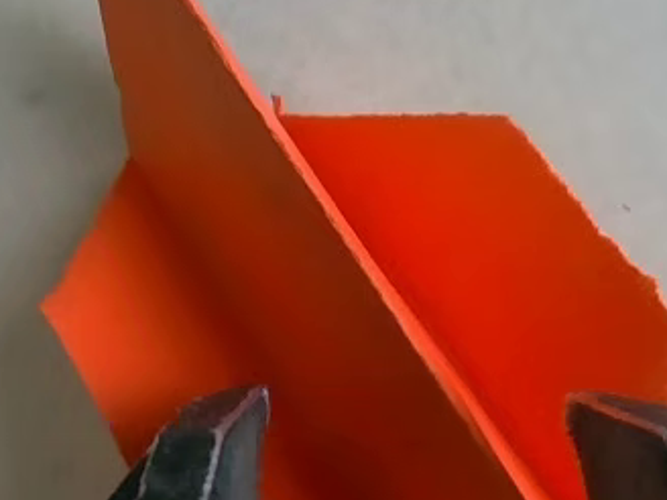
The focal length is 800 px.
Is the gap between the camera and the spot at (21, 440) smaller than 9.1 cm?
No.
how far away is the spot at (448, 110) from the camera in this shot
16.0 cm.
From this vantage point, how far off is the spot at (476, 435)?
8.9 cm.
